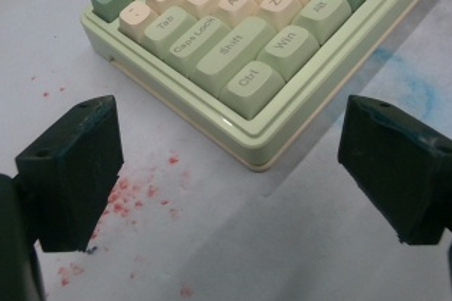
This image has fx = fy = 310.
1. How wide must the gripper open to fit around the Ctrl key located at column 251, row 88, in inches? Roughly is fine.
Looks like 1in.
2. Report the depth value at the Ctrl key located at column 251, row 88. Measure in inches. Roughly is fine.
5in from the camera.
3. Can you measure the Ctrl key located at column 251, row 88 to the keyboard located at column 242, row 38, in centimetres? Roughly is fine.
Roughly 3cm.
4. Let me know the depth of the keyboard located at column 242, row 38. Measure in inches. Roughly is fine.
5in, roughly.
